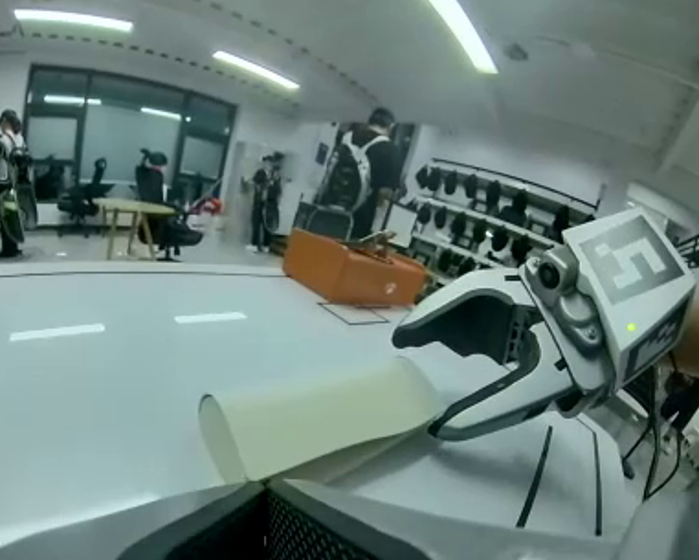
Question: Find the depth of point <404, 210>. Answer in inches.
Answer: It's 121.9 in away.

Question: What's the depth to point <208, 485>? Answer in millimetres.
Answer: 90 mm, roughly.

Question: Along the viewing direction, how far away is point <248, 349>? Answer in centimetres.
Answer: Around 21.5 cm.

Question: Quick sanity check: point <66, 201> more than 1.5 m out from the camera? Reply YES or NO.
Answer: YES

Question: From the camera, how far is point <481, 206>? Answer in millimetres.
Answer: It's 3052 mm away.

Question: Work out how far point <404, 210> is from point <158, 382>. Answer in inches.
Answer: Estimated: 124.0 in.

